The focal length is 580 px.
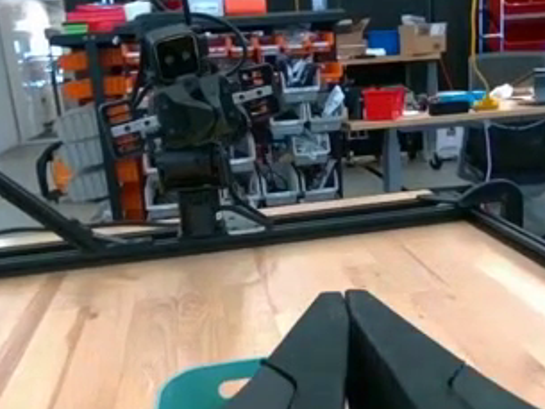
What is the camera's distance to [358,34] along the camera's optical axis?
3.799 metres

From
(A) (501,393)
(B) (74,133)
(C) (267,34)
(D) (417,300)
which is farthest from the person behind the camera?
(B) (74,133)

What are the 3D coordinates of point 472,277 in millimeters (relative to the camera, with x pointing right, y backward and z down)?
(212, -608, 78)

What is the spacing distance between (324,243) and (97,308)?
296mm

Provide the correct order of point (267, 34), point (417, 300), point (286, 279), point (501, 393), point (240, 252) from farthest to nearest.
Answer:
point (267, 34) > point (240, 252) > point (286, 279) > point (417, 300) > point (501, 393)

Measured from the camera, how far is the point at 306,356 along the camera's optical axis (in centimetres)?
7.5

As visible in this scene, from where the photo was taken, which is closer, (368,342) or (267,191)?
(368,342)

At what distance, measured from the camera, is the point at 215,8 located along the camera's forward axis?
2.325 metres

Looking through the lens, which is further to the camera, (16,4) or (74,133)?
(16,4)

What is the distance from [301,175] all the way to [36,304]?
1.840 m

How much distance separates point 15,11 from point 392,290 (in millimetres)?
5423

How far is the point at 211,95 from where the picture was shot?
0.579 metres

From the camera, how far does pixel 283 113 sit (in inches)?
92.37

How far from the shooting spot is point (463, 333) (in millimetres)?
498

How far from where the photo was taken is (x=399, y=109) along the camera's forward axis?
245.9 centimetres

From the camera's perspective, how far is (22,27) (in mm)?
5168

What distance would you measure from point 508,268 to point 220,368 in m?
0.381

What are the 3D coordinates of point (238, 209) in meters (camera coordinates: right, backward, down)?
(-0.045, -0.776, 0.007)

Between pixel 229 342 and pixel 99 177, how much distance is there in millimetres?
2315

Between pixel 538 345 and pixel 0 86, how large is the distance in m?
5.533

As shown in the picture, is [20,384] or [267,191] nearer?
[20,384]

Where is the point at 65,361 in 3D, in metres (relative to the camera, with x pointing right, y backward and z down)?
(-0.182, -0.511, 0.139)

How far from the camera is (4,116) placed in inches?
205.24
